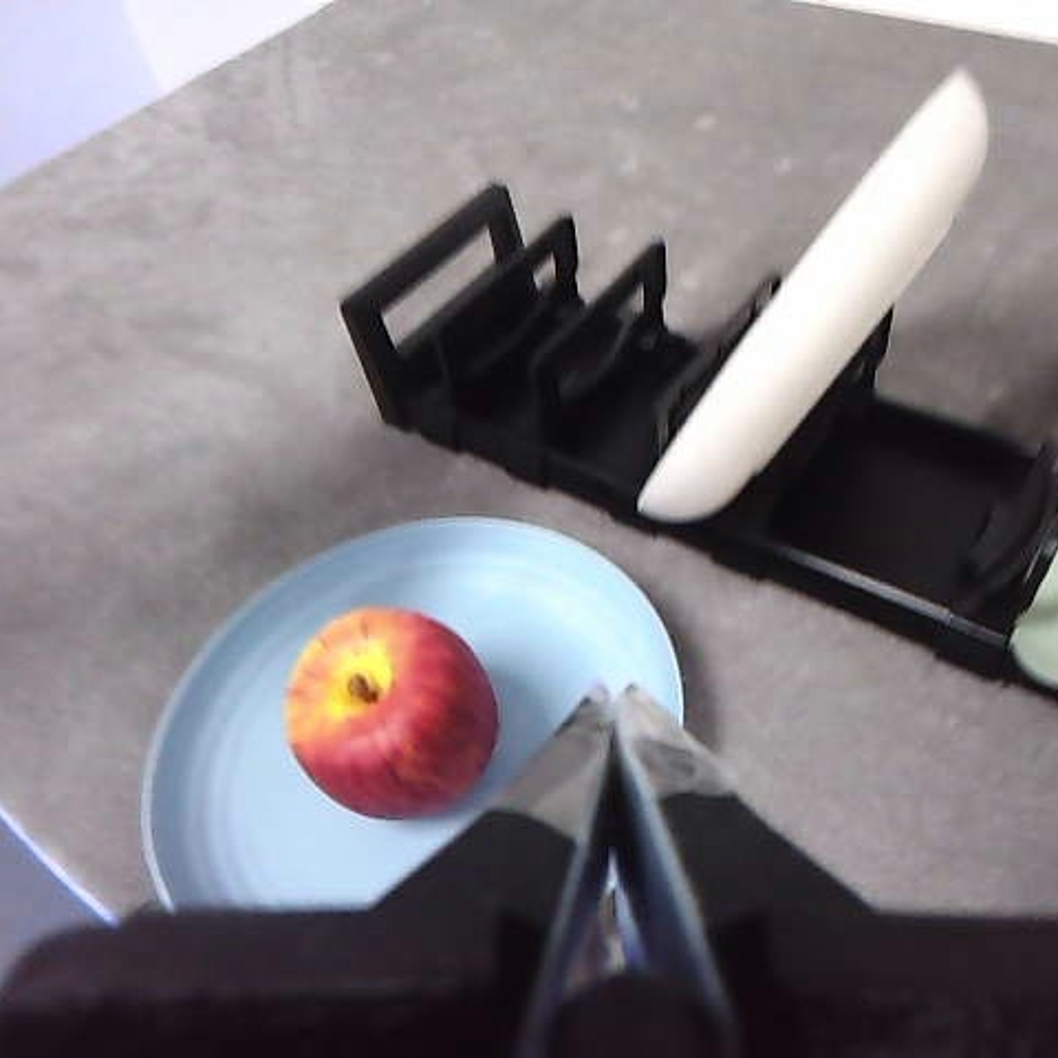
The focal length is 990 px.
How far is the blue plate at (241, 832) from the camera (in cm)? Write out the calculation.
Real size ~ 20.1 cm
Edge pixels: (145, 849), (614, 564)
Size in the image = sqrt((614 - 145)**2 + (849 - 564)**2) = 549 px
Depth = focal length * real size / size in the image = 990 * 20.1 / 549 = 36.2 cm
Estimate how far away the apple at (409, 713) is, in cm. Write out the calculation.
Real size ~ 7.2 cm
Edge pixels: (285, 713), (497, 713)
Size in the image = 497 - 285 = 212 px
Depth = focal length * real size / size in the image = 990 * 7.2 / 212 = 33.6 cm
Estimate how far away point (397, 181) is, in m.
0.681
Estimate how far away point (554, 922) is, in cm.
8.0
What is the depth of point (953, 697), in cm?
38.2
